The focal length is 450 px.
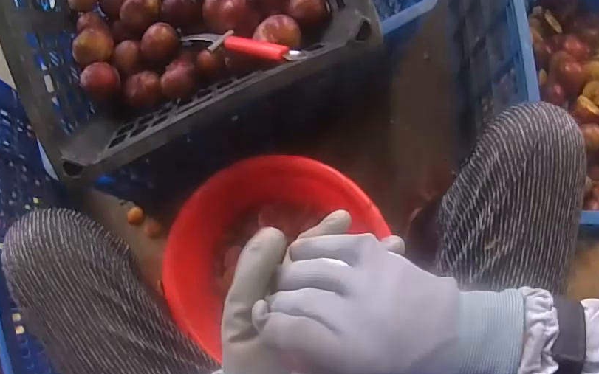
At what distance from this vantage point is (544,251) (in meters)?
0.335

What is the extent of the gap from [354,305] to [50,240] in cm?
26.8

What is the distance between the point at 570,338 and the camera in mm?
219

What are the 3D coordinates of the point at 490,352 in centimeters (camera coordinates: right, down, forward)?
(10.8, 9.3, 22.8)

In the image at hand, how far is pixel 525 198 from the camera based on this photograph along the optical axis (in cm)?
33.9

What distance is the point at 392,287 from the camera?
0.765ft

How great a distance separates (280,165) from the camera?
0.560 metres

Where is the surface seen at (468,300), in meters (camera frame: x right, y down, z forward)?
(0.100, 0.067, 0.249)

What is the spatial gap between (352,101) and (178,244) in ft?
1.234

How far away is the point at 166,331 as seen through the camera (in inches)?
15.32

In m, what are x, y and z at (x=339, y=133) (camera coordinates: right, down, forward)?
(0.070, -0.096, 0.804)

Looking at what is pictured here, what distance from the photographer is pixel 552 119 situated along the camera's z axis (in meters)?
0.340

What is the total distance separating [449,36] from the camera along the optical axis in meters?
0.836

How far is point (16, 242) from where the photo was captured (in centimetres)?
33.9
